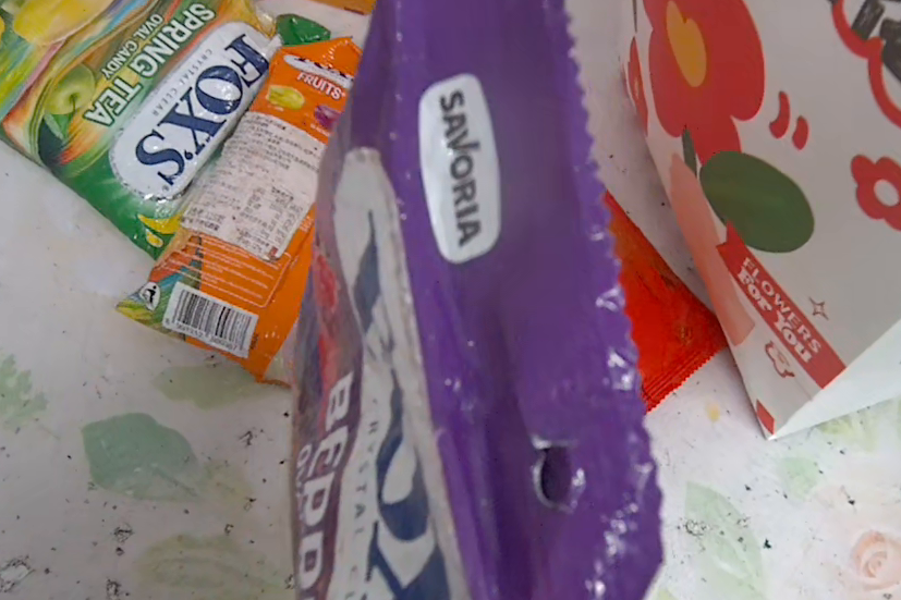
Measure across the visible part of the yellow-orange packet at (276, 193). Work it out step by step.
True size ~ 15.0 cm
Edges: (203, 346), (350, 40)
Apparent size = sqrt((350 - 203)**2 + (346 - 40)**2) = 339 px
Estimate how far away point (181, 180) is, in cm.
32.6
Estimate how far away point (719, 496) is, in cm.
32.9
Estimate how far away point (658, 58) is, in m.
0.30
